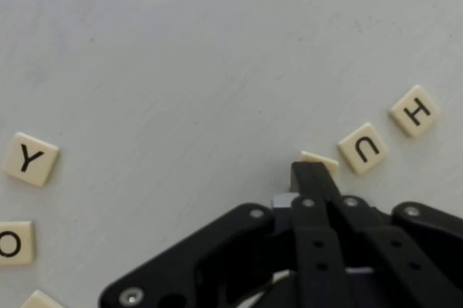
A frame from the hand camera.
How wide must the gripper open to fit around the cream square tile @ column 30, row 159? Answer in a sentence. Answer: The span of the cream square tile @ column 30, row 159 from edge to edge is 1.9 cm.
